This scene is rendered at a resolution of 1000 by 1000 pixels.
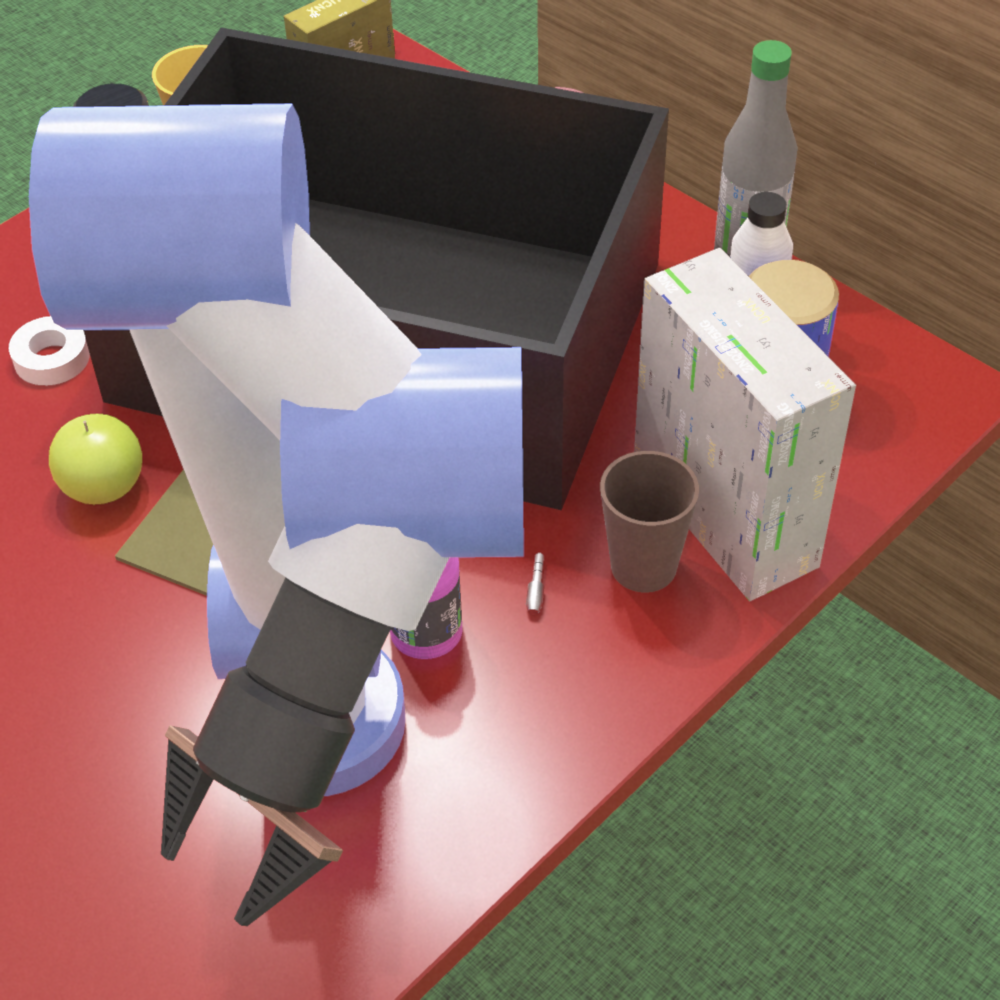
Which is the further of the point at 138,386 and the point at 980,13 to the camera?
the point at 980,13

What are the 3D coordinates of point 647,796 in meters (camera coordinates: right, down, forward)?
(0.179, 0.361, 2.095)

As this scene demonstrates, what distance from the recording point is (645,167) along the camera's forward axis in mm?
1367

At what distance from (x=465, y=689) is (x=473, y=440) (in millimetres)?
546

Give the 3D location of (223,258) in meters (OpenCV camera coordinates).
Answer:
(-0.113, -0.098, 0.703)

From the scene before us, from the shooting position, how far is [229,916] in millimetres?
1134

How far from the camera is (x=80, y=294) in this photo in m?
0.71

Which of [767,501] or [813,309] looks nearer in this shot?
[767,501]

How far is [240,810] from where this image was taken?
46.68 inches

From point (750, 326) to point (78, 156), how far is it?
0.61 meters

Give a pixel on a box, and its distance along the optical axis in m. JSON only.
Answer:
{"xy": [742, 418], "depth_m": 1.185}

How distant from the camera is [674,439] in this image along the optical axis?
1.30 meters

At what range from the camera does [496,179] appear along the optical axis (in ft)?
4.96

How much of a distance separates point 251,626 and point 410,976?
0.25 meters

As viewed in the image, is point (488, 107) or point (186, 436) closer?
point (186, 436)

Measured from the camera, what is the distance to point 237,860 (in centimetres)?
116.1

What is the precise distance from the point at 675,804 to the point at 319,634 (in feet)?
4.61

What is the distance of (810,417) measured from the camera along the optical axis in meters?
1.16
